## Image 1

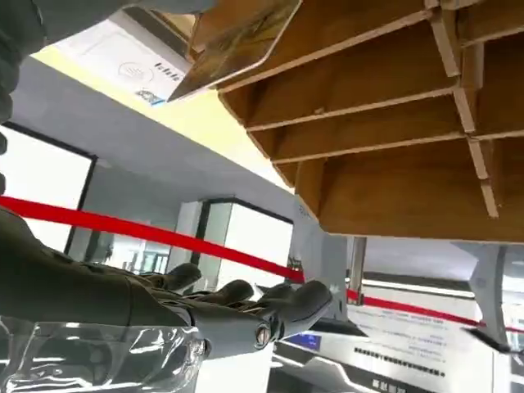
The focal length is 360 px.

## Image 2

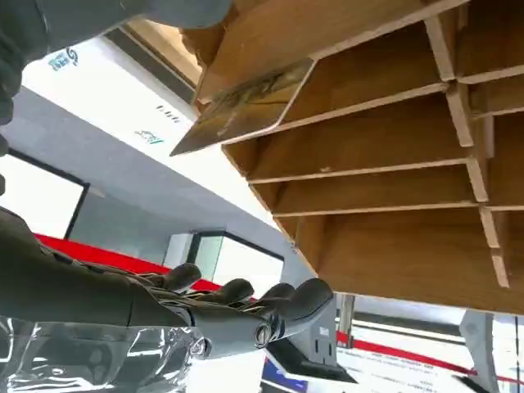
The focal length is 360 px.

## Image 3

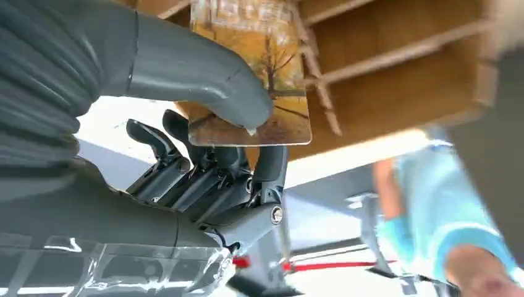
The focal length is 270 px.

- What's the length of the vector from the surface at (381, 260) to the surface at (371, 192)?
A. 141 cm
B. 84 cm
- B
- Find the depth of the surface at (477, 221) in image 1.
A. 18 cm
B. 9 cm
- A
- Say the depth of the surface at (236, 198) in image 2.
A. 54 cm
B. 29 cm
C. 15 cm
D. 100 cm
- A
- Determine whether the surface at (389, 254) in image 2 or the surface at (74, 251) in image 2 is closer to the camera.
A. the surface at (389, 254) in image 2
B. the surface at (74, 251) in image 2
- A
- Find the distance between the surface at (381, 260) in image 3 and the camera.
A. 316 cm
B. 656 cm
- A
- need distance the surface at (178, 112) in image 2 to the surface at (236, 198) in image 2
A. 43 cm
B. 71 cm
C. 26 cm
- C
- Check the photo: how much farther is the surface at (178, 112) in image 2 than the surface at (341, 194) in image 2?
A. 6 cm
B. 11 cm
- B
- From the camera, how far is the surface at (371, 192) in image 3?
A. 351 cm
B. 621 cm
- A
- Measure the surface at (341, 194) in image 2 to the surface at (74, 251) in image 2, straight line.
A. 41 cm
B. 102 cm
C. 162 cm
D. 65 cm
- B
